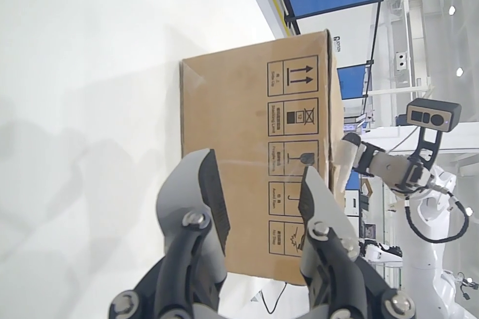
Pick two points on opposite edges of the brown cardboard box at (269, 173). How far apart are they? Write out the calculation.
Actual span ≈ 23.2 cm
Endpoints: (248, 46), (288, 281)
Span in pixels = √((288 − 248)² + (281 − 46)²) = 238 px
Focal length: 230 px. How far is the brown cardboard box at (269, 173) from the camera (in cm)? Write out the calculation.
Depth = focal length × actual span ÷ span in pixels = 230 × 23.2 ÷ 238 = 22.4 cm
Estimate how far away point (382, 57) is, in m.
6.241
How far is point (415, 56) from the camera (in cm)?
614.6
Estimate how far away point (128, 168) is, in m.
0.202
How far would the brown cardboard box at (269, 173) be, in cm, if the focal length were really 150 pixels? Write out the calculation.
Depth = focal length × actual span ÷ span in pixels = 150 × 23.2 ÷ 238 = 14.6 cm
